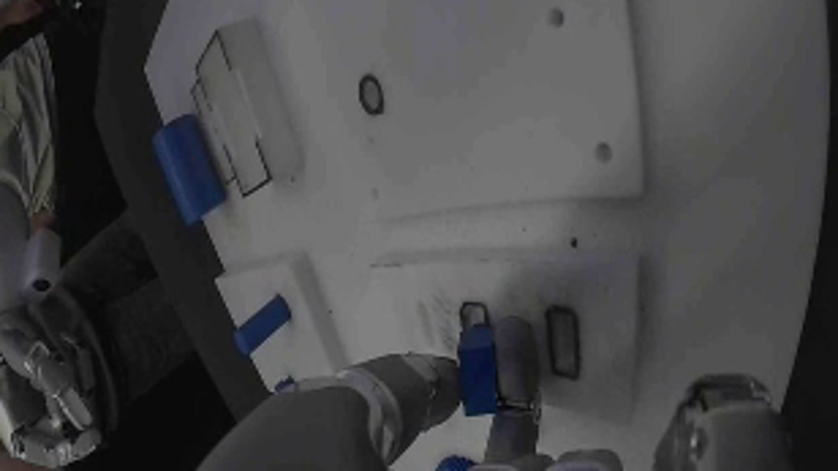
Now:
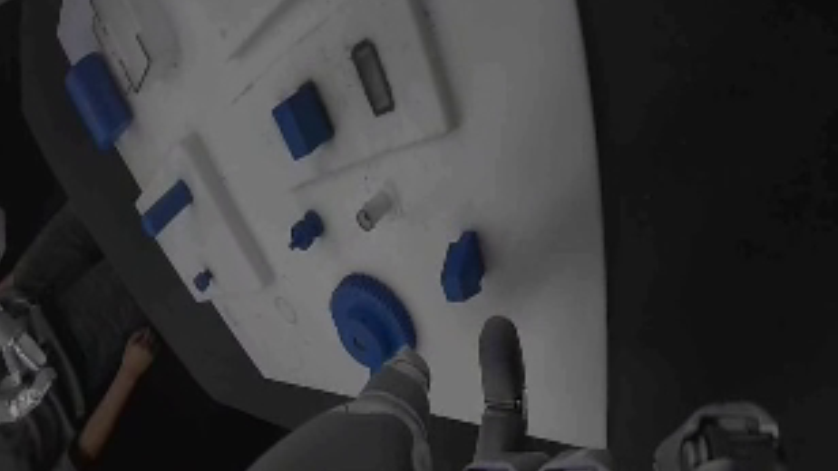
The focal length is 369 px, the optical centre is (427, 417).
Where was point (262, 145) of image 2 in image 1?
[396, 324]
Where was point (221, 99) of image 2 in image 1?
[349, 244]
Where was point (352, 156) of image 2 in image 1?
hidden
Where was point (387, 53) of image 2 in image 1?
[590, 332]
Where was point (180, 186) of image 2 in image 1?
[278, 301]
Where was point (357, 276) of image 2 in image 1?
[472, 467]
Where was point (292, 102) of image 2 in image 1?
[466, 335]
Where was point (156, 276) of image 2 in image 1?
[221, 338]
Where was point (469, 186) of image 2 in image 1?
[624, 458]
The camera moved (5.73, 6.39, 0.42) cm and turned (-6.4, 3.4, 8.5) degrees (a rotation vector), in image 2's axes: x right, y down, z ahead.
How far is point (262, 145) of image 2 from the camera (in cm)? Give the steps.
Match in image 1: (396, 324)
Lens distortion: too large to triangulate
Depth ≈ 16.6 cm
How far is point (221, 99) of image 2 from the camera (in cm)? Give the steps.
Match in image 1: (349, 244)
Lens distortion: too large to triangulate
Depth ≈ 16.4 cm
